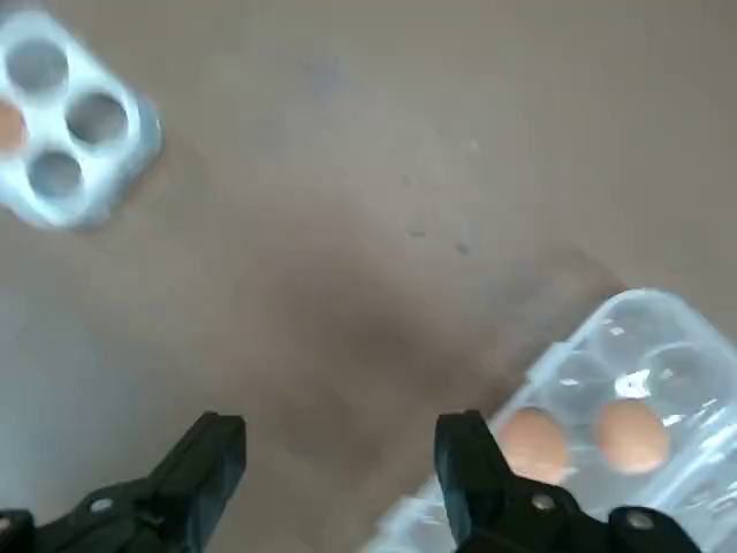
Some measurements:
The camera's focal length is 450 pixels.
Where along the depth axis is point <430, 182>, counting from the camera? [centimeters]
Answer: Somewhere near 30.4cm.
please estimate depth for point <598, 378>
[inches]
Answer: It's roughly 11.7in from the lens.
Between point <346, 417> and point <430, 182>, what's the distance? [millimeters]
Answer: Best guess: 180mm.
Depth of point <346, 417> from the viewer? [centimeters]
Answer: 32.9cm or so.
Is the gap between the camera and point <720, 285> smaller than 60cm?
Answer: Yes.
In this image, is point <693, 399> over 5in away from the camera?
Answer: Yes.
